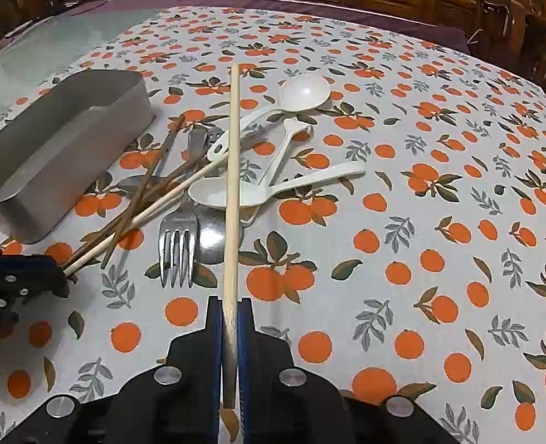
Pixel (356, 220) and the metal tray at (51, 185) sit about 247 mm from each other.
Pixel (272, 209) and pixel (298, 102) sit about 148 mm from each other.
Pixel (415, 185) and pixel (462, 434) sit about 210 mm from each other.
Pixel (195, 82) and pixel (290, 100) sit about 139 mm from each other.
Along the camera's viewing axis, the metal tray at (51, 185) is 237 mm out.
